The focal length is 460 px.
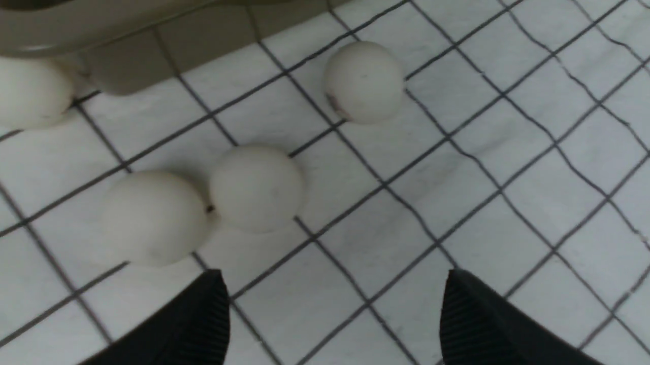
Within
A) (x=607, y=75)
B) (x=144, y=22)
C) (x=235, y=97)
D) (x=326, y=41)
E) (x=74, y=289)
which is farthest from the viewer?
(x=607, y=75)

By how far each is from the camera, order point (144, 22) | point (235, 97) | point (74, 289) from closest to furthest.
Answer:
point (144, 22)
point (74, 289)
point (235, 97)

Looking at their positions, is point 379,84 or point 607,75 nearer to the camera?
point 379,84

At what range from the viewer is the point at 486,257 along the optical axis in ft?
0.75

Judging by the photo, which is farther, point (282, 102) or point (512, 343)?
point (282, 102)

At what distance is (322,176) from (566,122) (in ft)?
0.49

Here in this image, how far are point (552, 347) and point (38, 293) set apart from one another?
193mm

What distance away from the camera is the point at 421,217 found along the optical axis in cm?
23.0

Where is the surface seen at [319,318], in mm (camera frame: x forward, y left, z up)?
(204, 4, -58)

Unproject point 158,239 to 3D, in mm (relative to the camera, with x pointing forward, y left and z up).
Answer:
(180, 66, -20)

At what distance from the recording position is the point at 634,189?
258 millimetres

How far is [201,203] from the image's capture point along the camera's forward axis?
0.20 m

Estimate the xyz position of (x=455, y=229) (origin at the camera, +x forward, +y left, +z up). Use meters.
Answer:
(0.231, -0.064, -0.021)

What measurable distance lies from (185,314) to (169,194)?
0.323ft

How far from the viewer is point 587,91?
279mm

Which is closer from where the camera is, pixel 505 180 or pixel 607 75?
pixel 505 180

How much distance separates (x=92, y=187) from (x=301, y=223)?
3.78 inches

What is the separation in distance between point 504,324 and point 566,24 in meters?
0.27

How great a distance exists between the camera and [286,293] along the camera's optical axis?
206 millimetres

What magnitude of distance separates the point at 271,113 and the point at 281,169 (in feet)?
0.18

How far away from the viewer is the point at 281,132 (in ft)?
0.77

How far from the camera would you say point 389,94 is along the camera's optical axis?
21.8cm

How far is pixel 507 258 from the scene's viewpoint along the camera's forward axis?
23.0 cm
